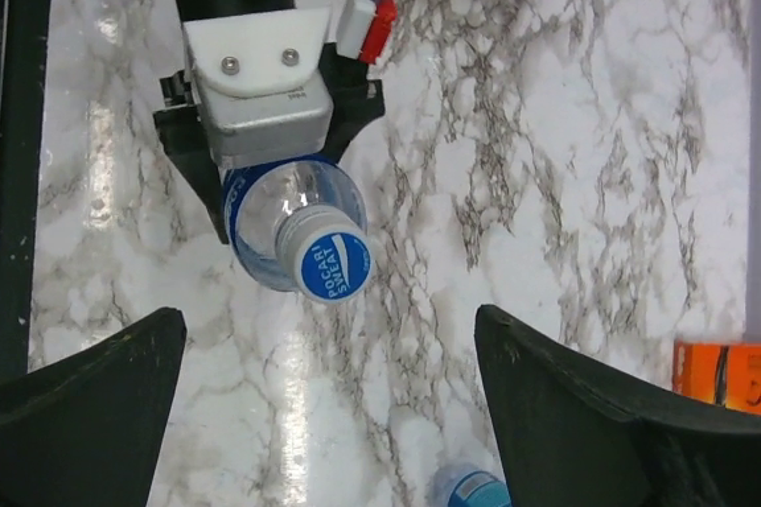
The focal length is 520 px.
Q: the cap located at [323, 247] how wide
Use cm.
A: About 2.8 cm.
Q: How far is the cap located at [323, 247] from where the picture was taken, in cm?
A: About 17.2 cm.
